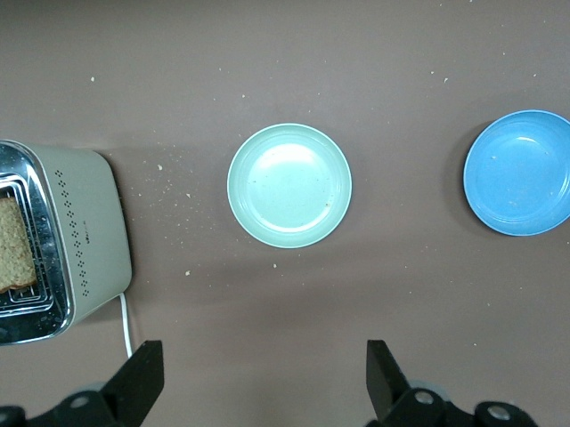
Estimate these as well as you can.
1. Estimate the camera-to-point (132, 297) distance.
60.1 centimetres
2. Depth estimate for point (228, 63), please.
54.7 centimetres
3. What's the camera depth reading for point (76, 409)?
10.0 centimetres
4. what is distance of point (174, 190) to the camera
57.6 centimetres
